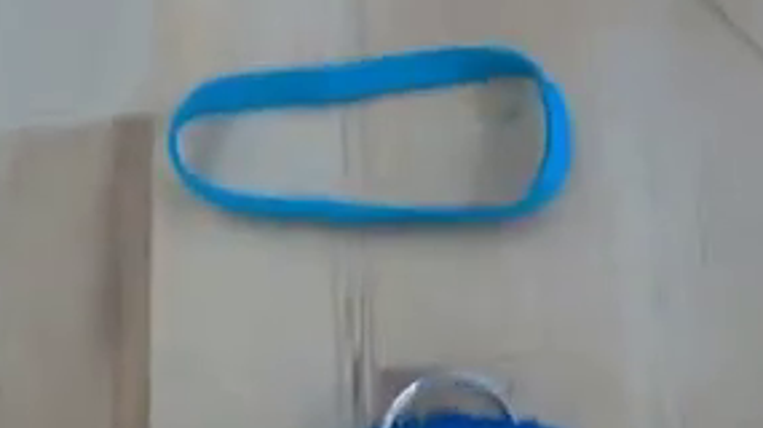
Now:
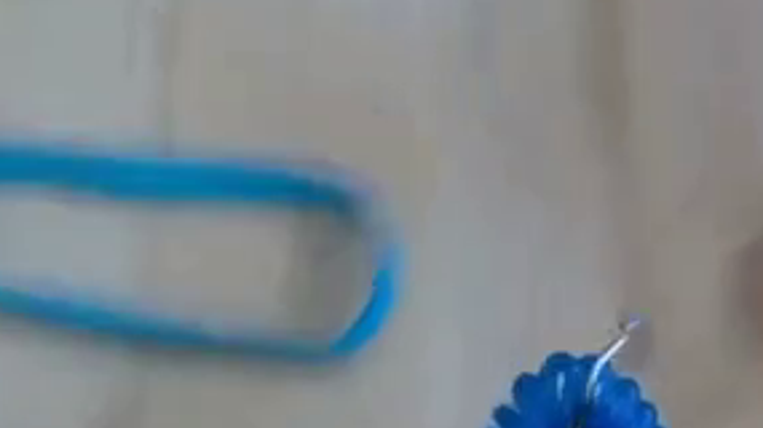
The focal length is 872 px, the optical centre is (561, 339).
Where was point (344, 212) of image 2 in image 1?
[521, 75]
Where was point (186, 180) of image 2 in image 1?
[383, 73]
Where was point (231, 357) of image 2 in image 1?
[442, 226]
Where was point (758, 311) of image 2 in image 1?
out of view
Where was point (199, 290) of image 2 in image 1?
[408, 171]
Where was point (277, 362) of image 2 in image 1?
[481, 225]
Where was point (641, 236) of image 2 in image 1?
out of view
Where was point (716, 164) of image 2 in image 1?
out of view
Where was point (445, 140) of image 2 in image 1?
out of view
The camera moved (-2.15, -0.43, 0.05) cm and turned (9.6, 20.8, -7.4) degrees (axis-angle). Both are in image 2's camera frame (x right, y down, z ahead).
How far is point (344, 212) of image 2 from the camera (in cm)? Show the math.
Match in image 1: (521, 75)
Lens distortion: small
Corrected for the turn = (521, 75) rotated by (-9.6, -20.8, 7.4) degrees = (219, 191)
Parallax in x = 219 - 344 = -125 px
Pixels from centre = 219 - 561 = -342 px
Depth = (focal length * move right - pixels from centre * move ahead) / parallax = (872 * (-2.15) - (-342) * 0.05) / (-125) = (-1874.8 - (-17.1)) / (-125) = -1857.7 / (-125) = 14.9 cm
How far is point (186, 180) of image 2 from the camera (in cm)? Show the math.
Match in image 1: (383, 73)
Lens distortion: small
Corrected for the turn = (383, 73) rotated by (-9.6, -20.8, 7.4) degrees = (59, 156)
Parallax in x = 59 - 186 = -127 px
Pixels from centre = 59 - 561 = -502 px
Depth = (focal length * move right - pixels from centre * move ahead) / parallax = (872 * (-2.15) - (-502) * 0.05) / (-127) = (-1874.8 - (-25.1)) / (-127) = -1849.7 / (-127) = 14.6 cm
